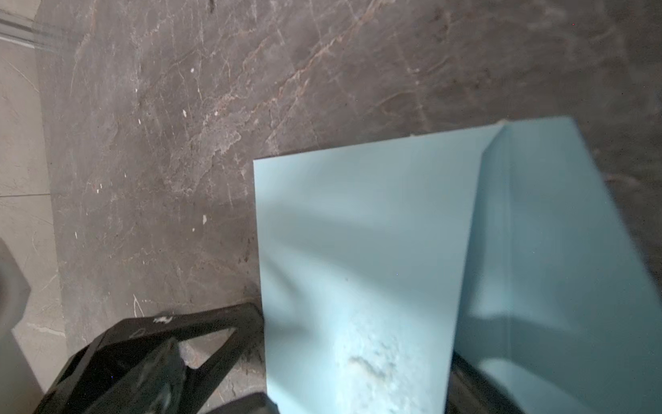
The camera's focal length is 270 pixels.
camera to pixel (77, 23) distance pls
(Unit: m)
0.271 metres

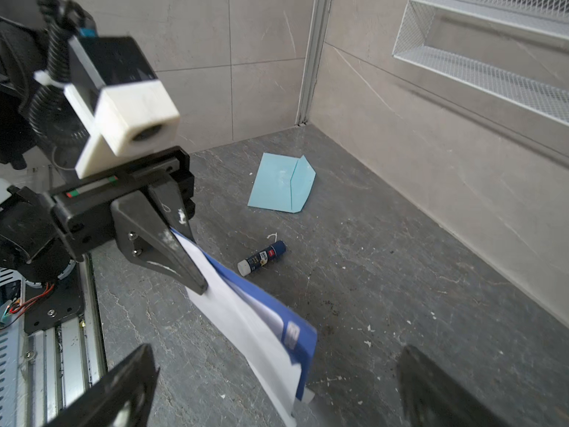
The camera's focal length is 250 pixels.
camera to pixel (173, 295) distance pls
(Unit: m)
0.415 metres

